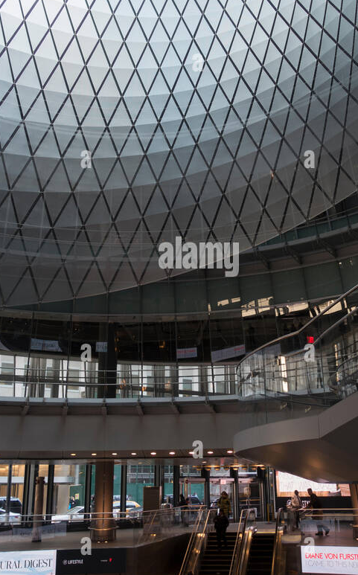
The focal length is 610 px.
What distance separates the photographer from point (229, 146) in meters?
40.9

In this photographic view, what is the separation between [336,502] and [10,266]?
25.8 meters

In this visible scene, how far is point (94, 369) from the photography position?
120 ft

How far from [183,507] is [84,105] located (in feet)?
86.1

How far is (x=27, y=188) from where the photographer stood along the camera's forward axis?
132 feet

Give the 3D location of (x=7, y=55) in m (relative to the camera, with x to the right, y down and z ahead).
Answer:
(-10.57, -14.36, 37.97)

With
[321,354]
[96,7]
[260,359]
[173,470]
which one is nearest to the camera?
[321,354]

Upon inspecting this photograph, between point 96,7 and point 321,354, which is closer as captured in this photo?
point 321,354

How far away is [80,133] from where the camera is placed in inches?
1610

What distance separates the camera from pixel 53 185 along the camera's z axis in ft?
134

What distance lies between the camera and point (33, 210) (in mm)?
40563

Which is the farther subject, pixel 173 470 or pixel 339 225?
pixel 173 470

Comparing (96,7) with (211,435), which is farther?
(96,7)

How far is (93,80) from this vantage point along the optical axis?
4058cm

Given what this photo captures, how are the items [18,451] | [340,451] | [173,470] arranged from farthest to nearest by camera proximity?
[173,470], [18,451], [340,451]

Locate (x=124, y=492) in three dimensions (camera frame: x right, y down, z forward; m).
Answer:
(-4.18, 15.83, 46.96)

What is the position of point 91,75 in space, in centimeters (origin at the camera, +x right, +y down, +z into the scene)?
(-580, -1405, 4046)

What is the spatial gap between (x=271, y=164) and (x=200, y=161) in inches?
196

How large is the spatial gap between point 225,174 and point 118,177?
23.8 ft

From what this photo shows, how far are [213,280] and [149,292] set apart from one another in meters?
4.63

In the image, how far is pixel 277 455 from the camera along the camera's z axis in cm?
1577

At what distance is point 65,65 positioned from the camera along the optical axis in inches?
1563

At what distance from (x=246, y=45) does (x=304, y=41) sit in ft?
13.7
